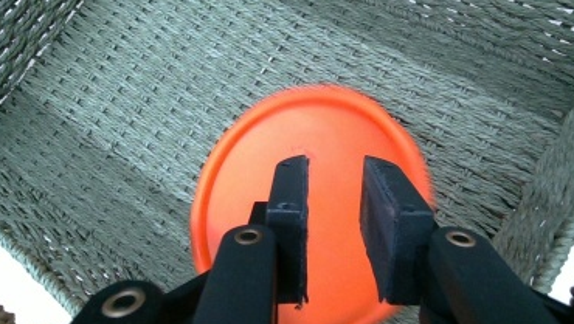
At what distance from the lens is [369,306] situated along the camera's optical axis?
0.582 feet

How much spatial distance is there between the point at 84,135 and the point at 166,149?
75 millimetres

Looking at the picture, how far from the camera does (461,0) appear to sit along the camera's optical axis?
19.5 cm

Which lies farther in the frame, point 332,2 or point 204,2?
point 204,2

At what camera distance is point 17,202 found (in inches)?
9.17

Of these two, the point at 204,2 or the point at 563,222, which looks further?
the point at 204,2

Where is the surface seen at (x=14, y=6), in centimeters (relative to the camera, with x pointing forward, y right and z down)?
(26.4, -20.8, -11.9)

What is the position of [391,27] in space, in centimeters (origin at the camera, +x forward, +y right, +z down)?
(23.4, 7.4, -9.6)

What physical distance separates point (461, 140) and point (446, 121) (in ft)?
0.049

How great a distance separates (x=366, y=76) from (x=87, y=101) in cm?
22.4

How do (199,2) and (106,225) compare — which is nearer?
(106,225)

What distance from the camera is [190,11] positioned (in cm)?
27.9

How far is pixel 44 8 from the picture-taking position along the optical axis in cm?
28.0

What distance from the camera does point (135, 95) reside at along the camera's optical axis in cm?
27.1

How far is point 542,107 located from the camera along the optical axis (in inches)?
7.83

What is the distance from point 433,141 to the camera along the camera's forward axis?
210 millimetres

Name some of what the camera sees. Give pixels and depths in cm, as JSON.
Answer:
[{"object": "basket floor", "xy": [127, 89], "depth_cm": 27.4}, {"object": "orange plate", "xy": [314, 135], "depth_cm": 20.7}]

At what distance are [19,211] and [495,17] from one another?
31.7 cm
